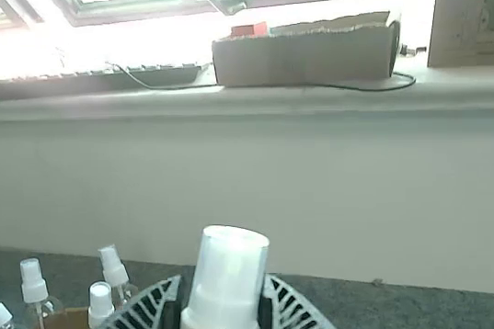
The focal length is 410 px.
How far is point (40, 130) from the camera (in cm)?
58.5
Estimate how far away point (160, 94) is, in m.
0.471
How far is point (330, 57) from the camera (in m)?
0.389
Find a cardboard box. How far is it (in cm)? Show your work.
Position in the image: (347, 48)
Endpoints: (214, 58), (398, 44)
Apparent span = √((398 - 214)² + (58 - 44)²) = 185 px
True span ≈ 17.9 cm
Depth = focal length · true span / apparent span = 410 · 17.9 / 185 = 39.7 cm
